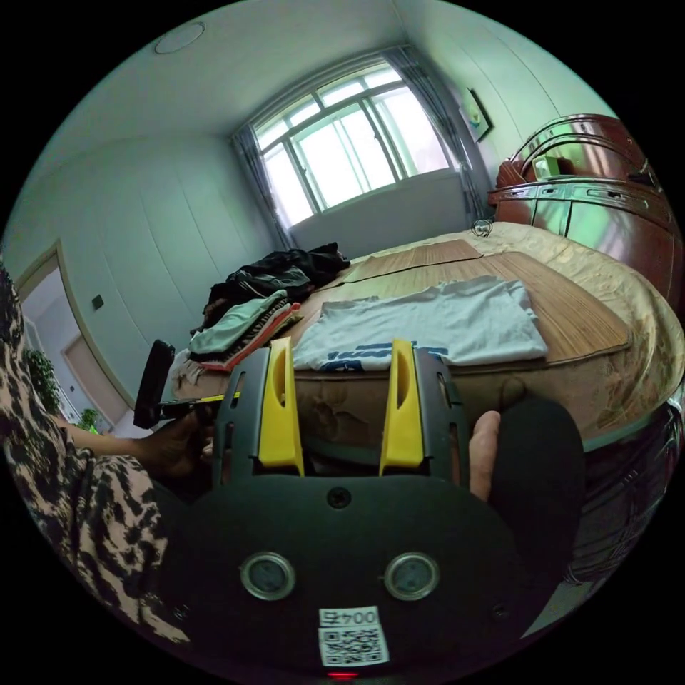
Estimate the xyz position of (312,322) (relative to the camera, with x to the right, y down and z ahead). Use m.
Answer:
(-0.130, -0.100, 0.775)

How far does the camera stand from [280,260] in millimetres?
1215

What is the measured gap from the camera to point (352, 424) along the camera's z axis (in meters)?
0.383

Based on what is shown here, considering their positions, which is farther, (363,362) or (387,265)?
(387,265)

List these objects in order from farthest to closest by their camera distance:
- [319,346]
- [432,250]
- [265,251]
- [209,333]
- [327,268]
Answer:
1. [265,251]
2. [327,268]
3. [432,250]
4. [209,333]
5. [319,346]

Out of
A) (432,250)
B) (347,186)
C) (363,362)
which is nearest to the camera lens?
(363,362)

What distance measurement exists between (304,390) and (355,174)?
281.9cm

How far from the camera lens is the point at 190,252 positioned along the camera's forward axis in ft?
5.314

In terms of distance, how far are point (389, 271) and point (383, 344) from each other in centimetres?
69.6

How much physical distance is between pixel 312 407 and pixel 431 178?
2.497m

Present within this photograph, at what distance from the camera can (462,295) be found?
0.499m

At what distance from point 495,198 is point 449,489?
2.055 meters

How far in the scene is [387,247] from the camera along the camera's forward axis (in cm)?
220.6

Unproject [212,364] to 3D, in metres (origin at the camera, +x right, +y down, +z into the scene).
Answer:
(-0.466, 0.061, 0.611)

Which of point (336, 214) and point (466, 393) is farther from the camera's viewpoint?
point (336, 214)

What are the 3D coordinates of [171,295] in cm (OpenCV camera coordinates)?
(-171.9, -51.0, 148.4)

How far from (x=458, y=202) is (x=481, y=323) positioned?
86.40 inches

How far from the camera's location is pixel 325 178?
7.039ft

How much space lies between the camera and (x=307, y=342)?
0.585m

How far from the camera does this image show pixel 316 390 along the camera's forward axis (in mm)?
426

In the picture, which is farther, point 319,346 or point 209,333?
point 209,333

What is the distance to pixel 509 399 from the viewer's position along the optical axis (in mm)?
237

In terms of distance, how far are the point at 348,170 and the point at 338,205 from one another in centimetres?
54.9
